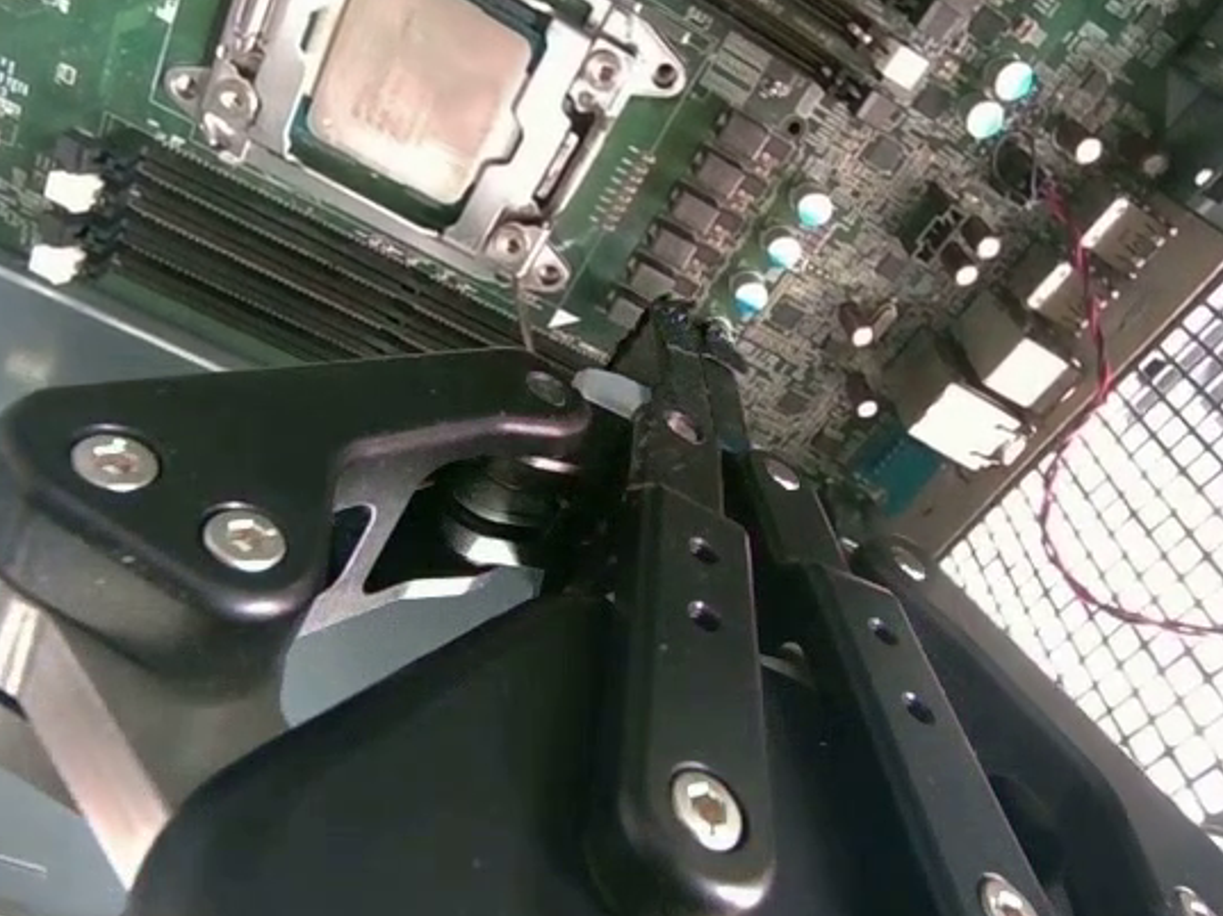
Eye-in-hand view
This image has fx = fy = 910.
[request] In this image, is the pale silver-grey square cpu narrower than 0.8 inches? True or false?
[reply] False.
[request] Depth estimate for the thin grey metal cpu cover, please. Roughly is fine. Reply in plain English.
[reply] As far as I can tell, the thin grey metal cpu cover is 8 inches from the camera.
